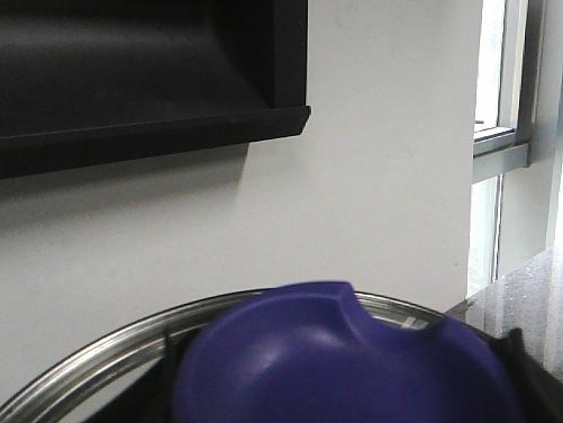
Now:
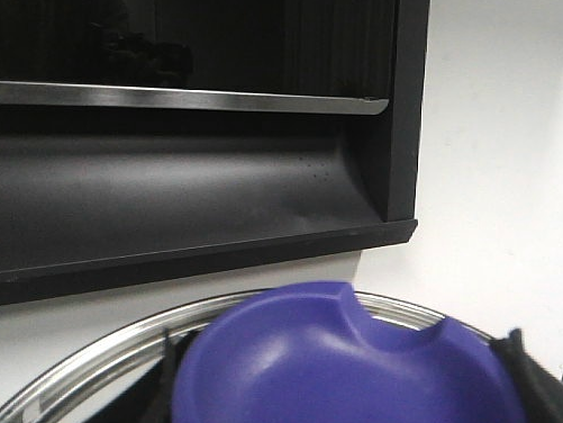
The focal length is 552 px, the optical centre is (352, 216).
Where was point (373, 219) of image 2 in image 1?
[258, 105]
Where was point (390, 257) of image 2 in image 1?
[281, 152]
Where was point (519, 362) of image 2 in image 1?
on the gripper
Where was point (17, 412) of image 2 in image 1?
moved
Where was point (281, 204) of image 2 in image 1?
[138, 83]
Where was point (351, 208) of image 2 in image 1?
[229, 91]
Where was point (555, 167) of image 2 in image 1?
[450, 56]
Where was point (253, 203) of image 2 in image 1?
[99, 80]
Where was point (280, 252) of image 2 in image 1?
[141, 142]
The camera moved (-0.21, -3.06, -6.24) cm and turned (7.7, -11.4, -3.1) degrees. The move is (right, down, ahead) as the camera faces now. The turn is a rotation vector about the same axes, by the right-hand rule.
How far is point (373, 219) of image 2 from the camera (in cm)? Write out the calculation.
Match in image 1: (258, 105)
Lens distortion: small
With the camera's turn undone = (258, 105) rotated by (-7.7, 11.4, 3.1) degrees = (373, 180)
Shift in y = 180 - 219 = -39 px
Pixels from centre = 180 - 216 = -36 px
Depth = (focal length × move down - pixels from centre × move ahead) / shift = (552 × (-3.06) - (-36) × (-6.24)) / (-39) = (-1689.12 - 224.64) / (-39) = -1913.76 / (-39) = 49.1 cm
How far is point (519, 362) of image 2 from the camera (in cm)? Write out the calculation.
Match in image 1: it moves with the camera, so can't triangulate
Estimated depth ≈ 9.6 cm
